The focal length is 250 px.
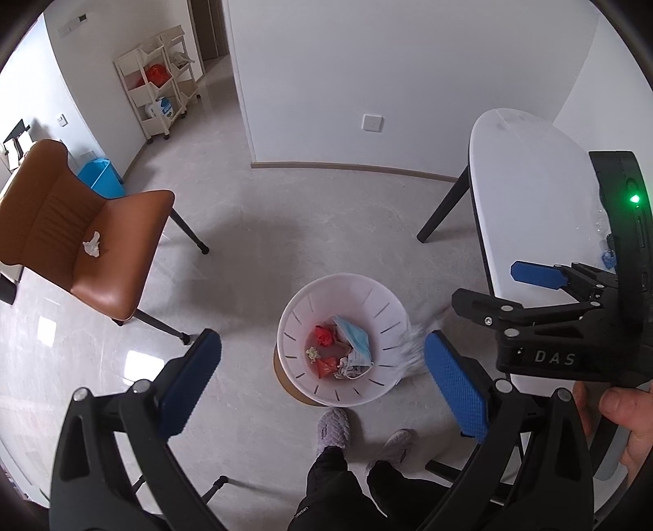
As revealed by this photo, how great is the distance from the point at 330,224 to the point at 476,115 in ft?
3.17

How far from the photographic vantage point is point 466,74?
0.72 m

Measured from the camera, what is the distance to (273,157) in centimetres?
132.0

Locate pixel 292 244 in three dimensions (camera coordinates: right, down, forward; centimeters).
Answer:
(-13.5, -10.0, 115.5)

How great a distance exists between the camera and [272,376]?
2.965 feet

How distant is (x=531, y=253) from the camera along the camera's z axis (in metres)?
0.28

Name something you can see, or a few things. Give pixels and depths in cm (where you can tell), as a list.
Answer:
- white slotted trash bin (384, 300): 51.4 cm
- brown chair (82, 229)
- blue face mask (354, 342): 61.1 cm
- shelf cart (159, 94): 126.3 cm
- white table (531, 196): 33.0 cm
- crumpled tissue (92, 249)

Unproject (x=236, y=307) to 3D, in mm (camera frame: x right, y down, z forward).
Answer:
(-360, 177, 1020)

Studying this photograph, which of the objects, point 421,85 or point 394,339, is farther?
point 421,85

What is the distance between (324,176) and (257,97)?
58.1cm

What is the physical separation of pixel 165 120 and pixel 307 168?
1.30m

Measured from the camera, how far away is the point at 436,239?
118.5cm

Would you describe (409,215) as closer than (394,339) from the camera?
No

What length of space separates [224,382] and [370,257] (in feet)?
2.74

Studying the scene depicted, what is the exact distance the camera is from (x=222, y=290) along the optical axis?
1.05m

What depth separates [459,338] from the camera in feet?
3.14

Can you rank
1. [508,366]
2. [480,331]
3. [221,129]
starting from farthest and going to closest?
1. [221,129]
2. [480,331]
3. [508,366]

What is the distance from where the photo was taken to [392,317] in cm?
51.5
